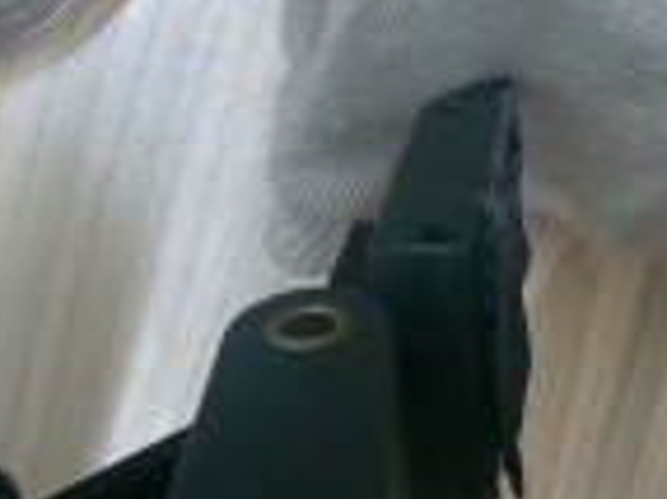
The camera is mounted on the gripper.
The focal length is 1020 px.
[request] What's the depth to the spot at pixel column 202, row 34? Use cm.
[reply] Close to 15.7 centimeters.
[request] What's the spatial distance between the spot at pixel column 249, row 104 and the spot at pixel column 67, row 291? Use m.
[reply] About 0.037 meters.
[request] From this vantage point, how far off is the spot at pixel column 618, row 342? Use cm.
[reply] I'd say 13.9 centimeters.
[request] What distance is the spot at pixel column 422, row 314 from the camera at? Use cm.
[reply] Around 7.9 centimeters.
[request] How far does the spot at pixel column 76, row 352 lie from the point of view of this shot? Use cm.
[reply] It's 15.8 centimeters away.
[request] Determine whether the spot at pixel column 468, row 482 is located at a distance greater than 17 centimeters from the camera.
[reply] no
